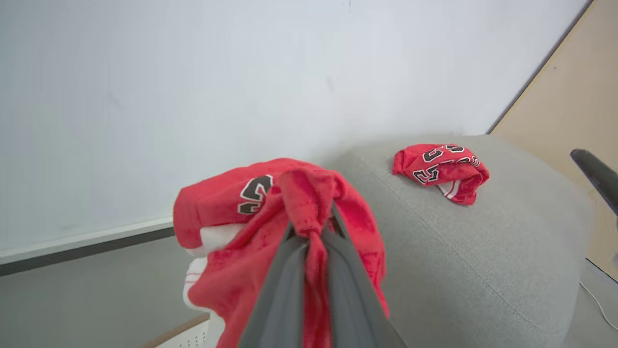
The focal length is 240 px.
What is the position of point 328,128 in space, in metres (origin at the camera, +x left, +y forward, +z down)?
(-0.059, 0.684, -0.162)

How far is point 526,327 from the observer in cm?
35.0

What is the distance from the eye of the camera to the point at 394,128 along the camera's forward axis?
862 mm

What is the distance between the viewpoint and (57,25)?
0.905ft

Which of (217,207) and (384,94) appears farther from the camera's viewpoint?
(384,94)

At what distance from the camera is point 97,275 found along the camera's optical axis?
1.644 feet

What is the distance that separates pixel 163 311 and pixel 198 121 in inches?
16.06

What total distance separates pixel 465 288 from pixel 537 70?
63.18 inches

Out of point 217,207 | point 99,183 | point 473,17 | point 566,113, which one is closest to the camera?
point 217,207

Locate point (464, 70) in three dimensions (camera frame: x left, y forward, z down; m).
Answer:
(-0.571, 0.841, -0.419)

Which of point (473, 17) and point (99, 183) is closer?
point (99, 183)

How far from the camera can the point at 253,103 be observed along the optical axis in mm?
503

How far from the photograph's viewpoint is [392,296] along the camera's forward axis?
0.50 m

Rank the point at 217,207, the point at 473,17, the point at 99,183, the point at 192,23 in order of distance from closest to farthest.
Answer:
the point at 217,207 < the point at 192,23 < the point at 99,183 < the point at 473,17

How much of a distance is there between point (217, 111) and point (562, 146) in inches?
62.72

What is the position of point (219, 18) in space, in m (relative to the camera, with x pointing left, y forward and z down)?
(0.142, 0.369, -0.267)

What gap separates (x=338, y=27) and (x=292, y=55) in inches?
4.63

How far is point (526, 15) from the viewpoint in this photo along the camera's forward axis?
814mm

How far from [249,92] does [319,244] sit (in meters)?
0.47

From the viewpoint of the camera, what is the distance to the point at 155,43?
1.140 ft

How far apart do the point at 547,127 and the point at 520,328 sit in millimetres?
1326

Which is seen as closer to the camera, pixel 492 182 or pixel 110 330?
pixel 110 330

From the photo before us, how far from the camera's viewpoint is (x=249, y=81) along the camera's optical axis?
0.47 m
